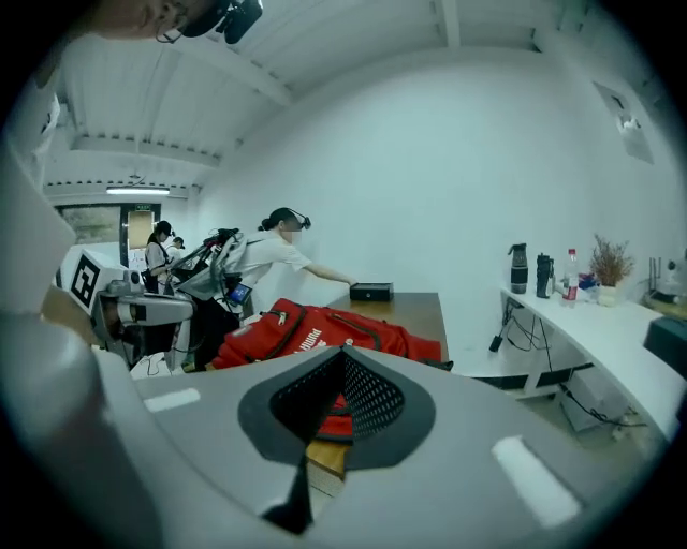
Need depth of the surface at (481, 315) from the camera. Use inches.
31.0 inches
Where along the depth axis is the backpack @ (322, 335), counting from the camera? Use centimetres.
34.3 centimetres
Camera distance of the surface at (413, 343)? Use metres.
0.335 metres
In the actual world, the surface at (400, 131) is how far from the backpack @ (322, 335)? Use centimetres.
127.6 centimetres
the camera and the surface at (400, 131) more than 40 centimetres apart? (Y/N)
Y
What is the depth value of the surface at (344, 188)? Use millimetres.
1117 millimetres
